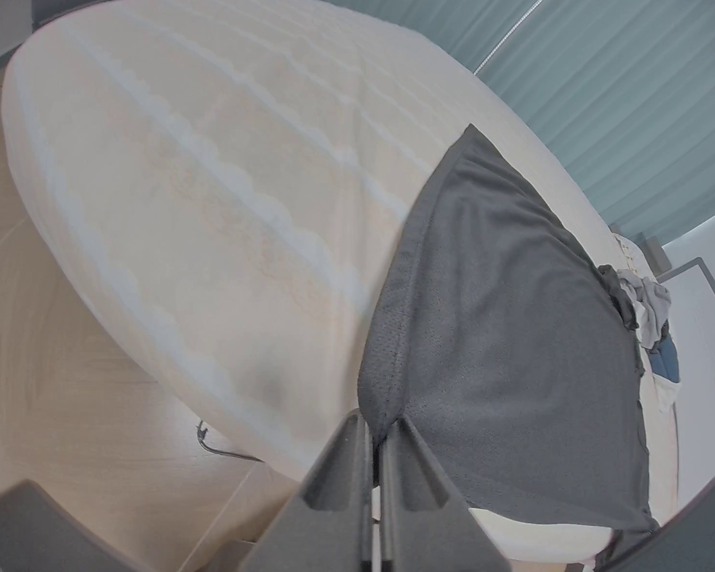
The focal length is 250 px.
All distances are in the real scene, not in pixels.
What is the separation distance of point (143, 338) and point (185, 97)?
6.13 inches

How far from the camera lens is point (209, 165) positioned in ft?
0.39

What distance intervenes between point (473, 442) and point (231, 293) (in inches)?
5.61

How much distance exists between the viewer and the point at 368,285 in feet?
0.43

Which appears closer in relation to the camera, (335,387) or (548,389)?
(335,387)

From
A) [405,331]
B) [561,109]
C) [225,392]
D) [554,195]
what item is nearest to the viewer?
[225,392]

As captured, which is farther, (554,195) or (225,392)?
(554,195)

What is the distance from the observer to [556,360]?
0.17m

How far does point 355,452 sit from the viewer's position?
0.212 feet

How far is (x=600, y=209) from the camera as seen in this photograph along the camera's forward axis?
1.06m

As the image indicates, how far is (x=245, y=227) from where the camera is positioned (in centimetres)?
11.4

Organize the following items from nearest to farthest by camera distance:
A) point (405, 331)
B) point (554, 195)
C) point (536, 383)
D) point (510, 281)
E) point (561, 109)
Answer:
point (405, 331) < point (536, 383) < point (510, 281) < point (554, 195) < point (561, 109)

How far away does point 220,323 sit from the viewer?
9.7cm

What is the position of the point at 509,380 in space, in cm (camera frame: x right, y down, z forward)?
(9.9, 6.2, 14.2)

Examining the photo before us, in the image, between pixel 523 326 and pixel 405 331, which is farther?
pixel 523 326

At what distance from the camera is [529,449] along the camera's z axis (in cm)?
12.5

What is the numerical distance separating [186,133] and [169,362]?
125mm

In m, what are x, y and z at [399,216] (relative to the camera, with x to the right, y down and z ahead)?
(0.028, -0.047, 0.167)

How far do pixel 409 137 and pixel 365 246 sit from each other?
6.24 inches

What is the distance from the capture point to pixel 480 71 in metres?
0.98

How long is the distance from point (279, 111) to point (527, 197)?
0.31 meters

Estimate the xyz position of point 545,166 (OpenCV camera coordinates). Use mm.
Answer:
(533, -342, 563)

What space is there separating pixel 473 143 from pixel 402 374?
12.57 inches
